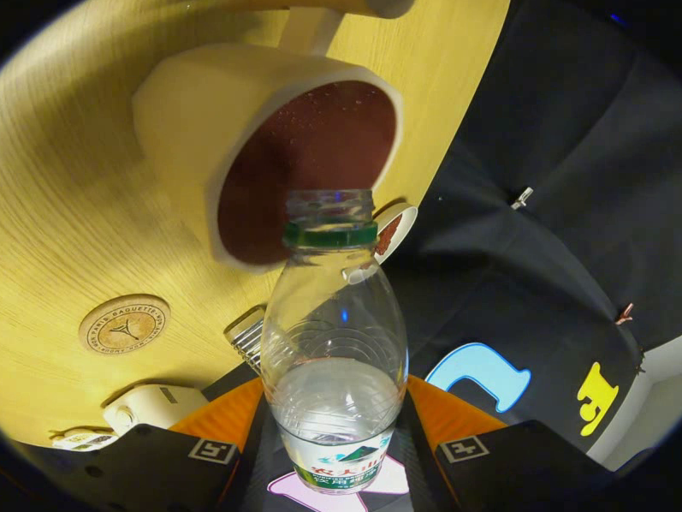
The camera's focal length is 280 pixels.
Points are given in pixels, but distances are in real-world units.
The segment joining the spot at column 131, row 193 and the spot at column 233, row 446 has a length of 18 cm.
The camera sees the spot at column 419, row 300 at a depth of 70 cm.
The direct distance between the spot at column 270, row 413 and the spot at column 305, row 443 works out to 2 cm.
Relative to the camera, the spot at column 305, row 443 sits at a depth of 9 cm.
